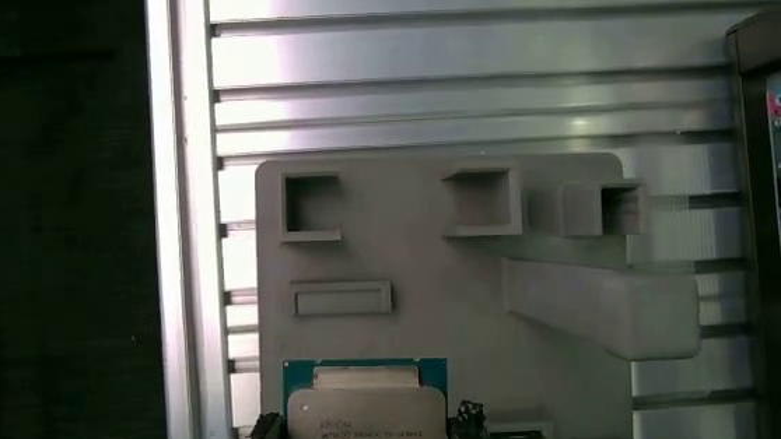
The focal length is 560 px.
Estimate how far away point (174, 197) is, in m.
0.33
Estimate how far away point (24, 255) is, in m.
1.15
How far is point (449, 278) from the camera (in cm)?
32.4
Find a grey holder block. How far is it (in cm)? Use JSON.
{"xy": [643, 316], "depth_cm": 18.5}
